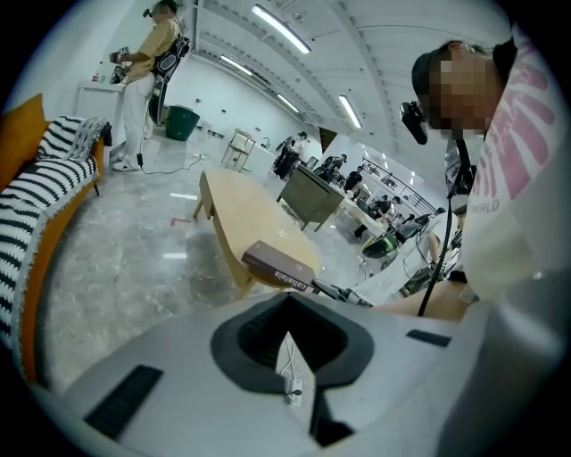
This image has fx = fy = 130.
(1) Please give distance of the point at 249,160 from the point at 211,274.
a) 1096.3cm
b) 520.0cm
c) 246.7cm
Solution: c
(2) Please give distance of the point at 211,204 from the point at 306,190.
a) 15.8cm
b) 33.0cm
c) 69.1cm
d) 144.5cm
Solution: d
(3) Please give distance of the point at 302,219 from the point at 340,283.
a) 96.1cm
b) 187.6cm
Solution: a
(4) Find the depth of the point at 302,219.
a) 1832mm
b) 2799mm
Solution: a
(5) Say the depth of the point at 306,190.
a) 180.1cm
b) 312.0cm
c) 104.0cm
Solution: a
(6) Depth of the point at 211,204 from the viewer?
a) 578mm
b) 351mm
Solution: a
